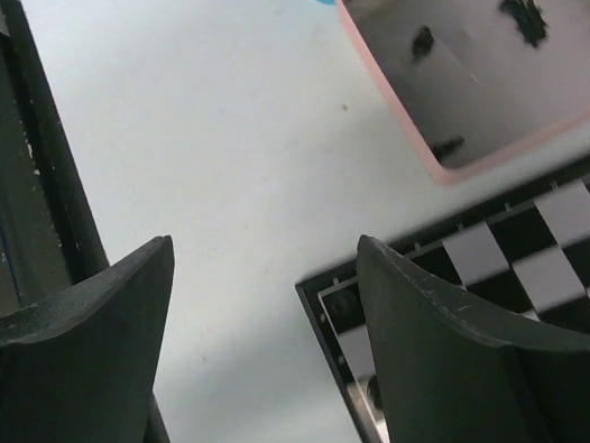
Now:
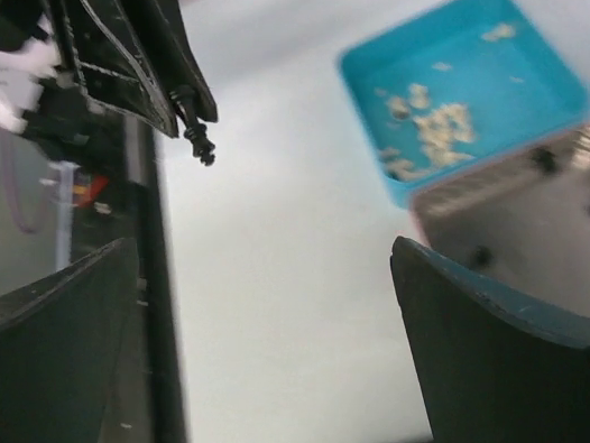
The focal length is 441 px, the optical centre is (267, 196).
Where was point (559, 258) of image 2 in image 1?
[504, 32]
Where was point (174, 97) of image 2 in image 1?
out of view
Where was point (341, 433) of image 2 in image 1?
[283, 263]
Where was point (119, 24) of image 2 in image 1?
out of view
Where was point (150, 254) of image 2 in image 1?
[33, 113]
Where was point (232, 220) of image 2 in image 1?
[124, 54]
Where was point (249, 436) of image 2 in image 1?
[185, 287]
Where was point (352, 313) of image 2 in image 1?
[280, 135]
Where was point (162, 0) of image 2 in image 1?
out of view
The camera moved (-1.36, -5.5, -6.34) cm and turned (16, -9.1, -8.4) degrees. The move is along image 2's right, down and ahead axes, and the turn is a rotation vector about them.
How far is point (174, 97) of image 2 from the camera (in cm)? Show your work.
In image 1: out of view, so can't triangulate
Depth by eye ≈ 23.9 cm
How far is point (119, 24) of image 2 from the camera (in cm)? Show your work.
In image 1: out of view, so can't triangulate
Depth by eye ≈ 23.3 cm
